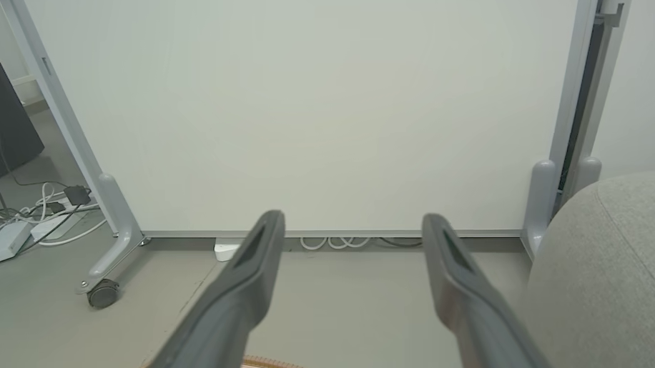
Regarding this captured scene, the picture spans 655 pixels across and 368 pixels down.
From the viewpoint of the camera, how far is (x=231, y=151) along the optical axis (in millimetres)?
747

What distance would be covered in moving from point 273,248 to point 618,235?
1.179ft

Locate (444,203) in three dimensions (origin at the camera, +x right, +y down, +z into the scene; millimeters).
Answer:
(243, 40, 709)

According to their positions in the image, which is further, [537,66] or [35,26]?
[35,26]

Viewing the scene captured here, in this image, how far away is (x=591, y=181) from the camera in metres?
0.62

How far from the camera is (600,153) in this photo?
60.2cm

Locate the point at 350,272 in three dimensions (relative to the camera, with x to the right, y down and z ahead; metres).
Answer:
(0.053, 0.203, 0.787)

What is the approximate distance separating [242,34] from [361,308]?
1.824 ft

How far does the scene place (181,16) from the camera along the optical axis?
2.081 feet

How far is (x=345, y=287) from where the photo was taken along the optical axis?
74.8 cm

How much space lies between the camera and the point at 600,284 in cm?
29.1

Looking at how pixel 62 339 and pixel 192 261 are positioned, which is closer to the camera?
pixel 62 339

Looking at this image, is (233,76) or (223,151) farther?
(223,151)

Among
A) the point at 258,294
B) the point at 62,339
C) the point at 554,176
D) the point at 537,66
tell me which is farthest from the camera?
the point at 62,339

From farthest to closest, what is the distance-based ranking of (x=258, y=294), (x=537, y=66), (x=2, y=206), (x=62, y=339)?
(x=2, y=206) > (x=62, y=339) > (x=537, y=66) > (x=258, y=294)

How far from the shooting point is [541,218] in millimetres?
675

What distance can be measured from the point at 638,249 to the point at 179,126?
75.9 cm

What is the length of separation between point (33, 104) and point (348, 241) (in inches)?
82.87

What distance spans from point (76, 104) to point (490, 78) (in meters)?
0.82

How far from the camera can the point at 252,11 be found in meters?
0.61

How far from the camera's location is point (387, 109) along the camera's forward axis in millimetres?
638

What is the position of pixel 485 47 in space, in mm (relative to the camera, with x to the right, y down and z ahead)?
(256, -222, 557)

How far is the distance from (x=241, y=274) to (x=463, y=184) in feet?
2.18
